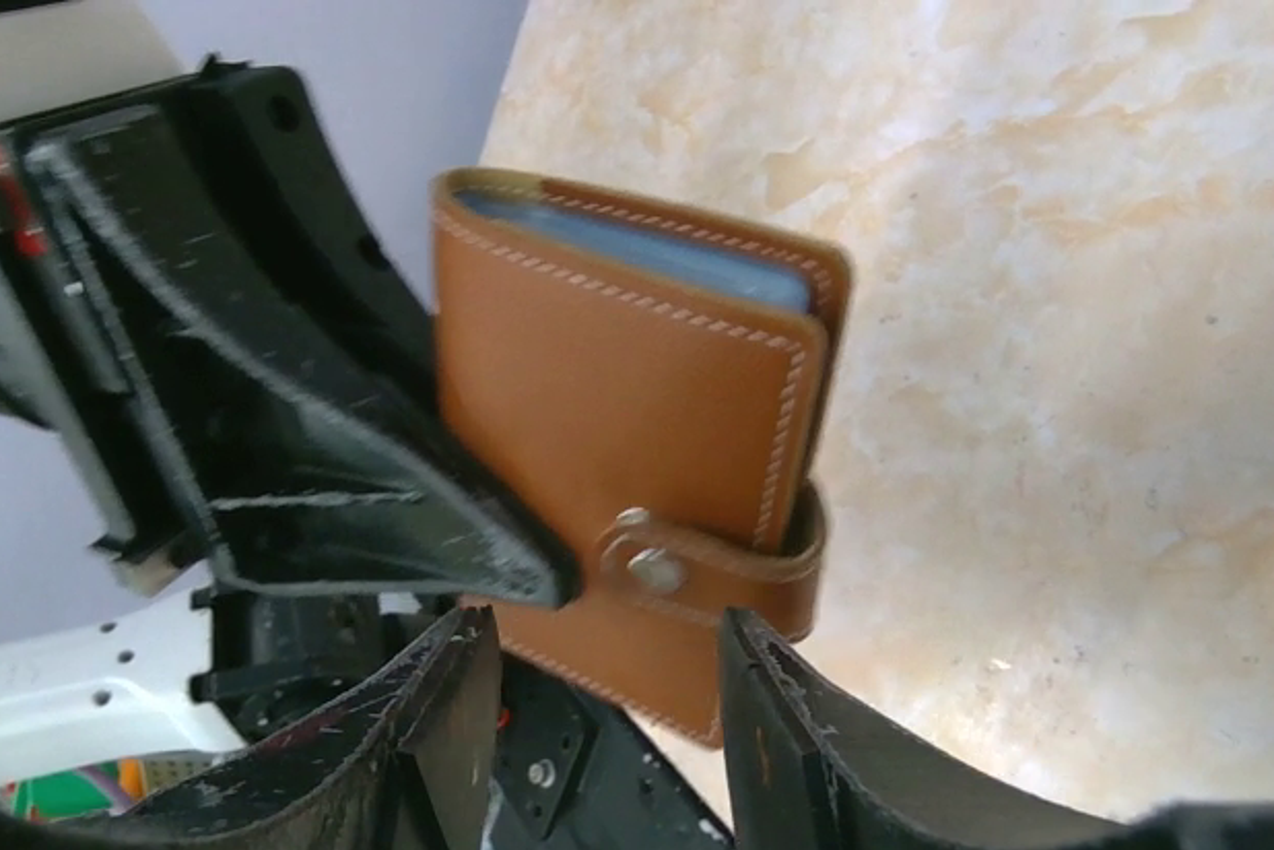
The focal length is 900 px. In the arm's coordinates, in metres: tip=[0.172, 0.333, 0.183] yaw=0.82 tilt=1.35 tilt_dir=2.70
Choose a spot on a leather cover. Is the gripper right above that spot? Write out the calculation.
Leather cover: pixel (633, 382)
Going straight down, the gripper lands at: (1095, 696)
Error right in the picture ≈ 0.015 m (measured in the arm's xy plane; from this camera angle, the point appears left of the landing spot)
Error up in the picture ≈ 0.037 m
Picture right, in the arm's axes = (cos(yaw), sin(yaw)) = (cos(0.82), sin(0.82)) = (0.682, 0.731)
Picture up, in the arm's axes = (-sin(yaw), cos(yaw)) = (-0.731, 0.682)
Move = error right · picture right + error up · picture up = 0.015 · (0.682, 0.731) + 0.037 · (-0.731, 0.682) = (-0.017, 0.036) m
New position = tip + move = (0.172, 0.333) + (-0.017, 0.036) = (0.155, 0.369) m
Distance to move = √((-0.017)² + 0.036²) = 0.040 m
Lined up (within 0.02 m)? 0.040 ≥ 0.02, so no
